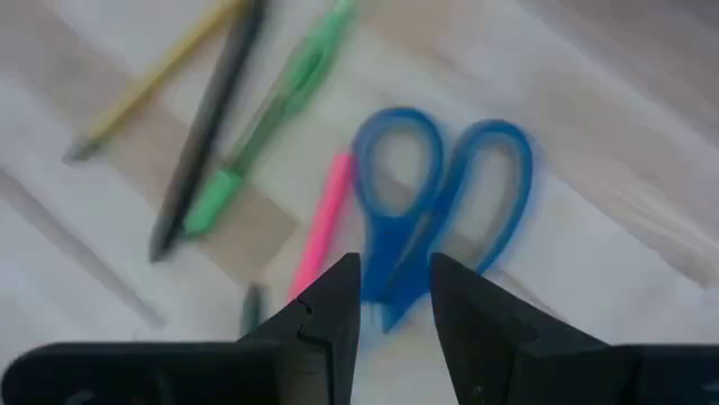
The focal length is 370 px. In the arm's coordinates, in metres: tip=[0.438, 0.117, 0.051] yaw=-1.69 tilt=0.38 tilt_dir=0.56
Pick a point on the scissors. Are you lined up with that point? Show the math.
Scissors: at (396, 279)
Spot straight below the gripper: (414, 238)
Offset right in the picture: about -0.008 m
Offset up in the picture: about -0.019 m
Picture right, in the arm's axes = (cos(yaw), sin(yaw)) = (cos(-1.69), sin(-1.69)) = (-0.119, -0.993)
Picture up, in the arm's axes = (-sin(yaw), cos(yaw)) = (0.993, -0.119)
Move = offset right * picture right + offset up * picture up = -0.008 * (-0.119, -0.993) + (-0.019) * (0.993, -0.119) = (-0.018, 0.010) m
Target = tip + move = (0.438, 0.117) + (-0.018, 0.010) = (0.420, 0.127) m
Length of the move = sqrt((-0.018)^2 + 0.010^2) = 0.021 m
Lined up (within 0.02 m)? 0.021 >= 0.02, so no
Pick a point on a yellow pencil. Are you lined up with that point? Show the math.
Yellow pencil: at (136, 96)
Spot straight below the gripper: (414, 238)
Offset right in the picture: about -0.150 m
Offset up in the picture: about 0.072 m
Picture right, in the arm's axes = (cos(yaw), sin(yaw)) = (cos(-1.69), sin(-1.69)) = (-0.119, -0.993)
Picture up, in the arm's axes = (-sin(yaw), cos(yaw)) = (0.993, -0.119)
Move = offset right * picture right + offset up * picture up = -0.150 * (-0.119, -0.993) + 0.072 * (0.993, -0.119) = (0.089, 0.140) m
Target = tip + move = (0.438, 0.117) + (0.089, 0.140) = (0.527, 0.257) m
Length of the move = sqrt(0.089^2 + 0.140^2) = 0.166 m
Lined up (within 0.02 m)? 0.166 >= 0.02, so no
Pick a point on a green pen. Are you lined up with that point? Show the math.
Green pen: at (306, 71)
Spot straight below the gripper: (414, 238)
Offset right in the picture: about -0.050 m
Offset up in the picture: about 0.077 m
Picture right, in the arm's axes = (cos(yaw), sin(yaw)) = (cos(-1.69), sin(-1.69)) = (-0.119, -0.993)
Picture up, in the arm's axes = (-sin(yaw), cos(yaw)) = (0.993, -0.119)
Move = offset right * picture right + offset up * picture up = -0.050 * (-0.119, -0.993) + 0.077 * (0.993, -0.119) = (0.082, 0.040) m
Target = tip + move = (0.438, 0.117) + (0.082, 0.040) = (0.520, 0.157) m
Length of the move = sqrt(0.082^2 + 0.040^2) = 0.091 m
Lined up (within 0.02 m)? 0.091 >= 0.02, so no
